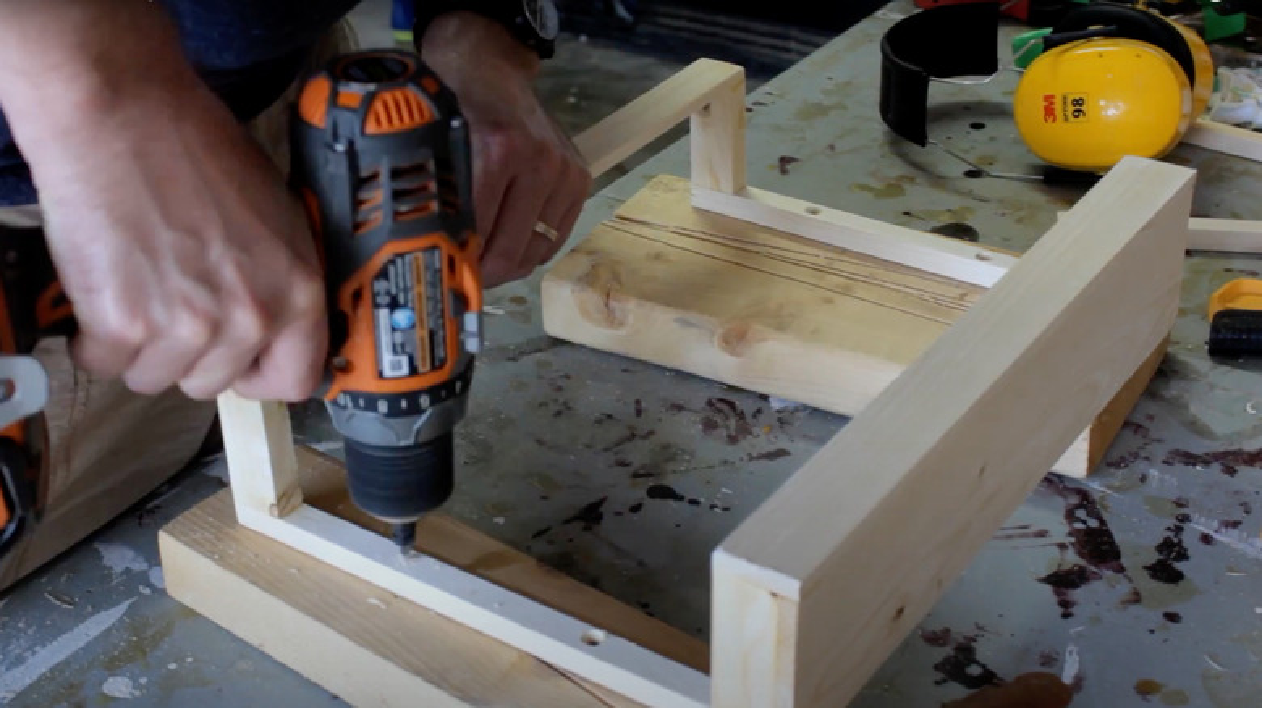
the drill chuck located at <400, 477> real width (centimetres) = 4.5
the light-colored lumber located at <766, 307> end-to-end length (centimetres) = 31.9
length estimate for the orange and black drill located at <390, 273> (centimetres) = 19.7
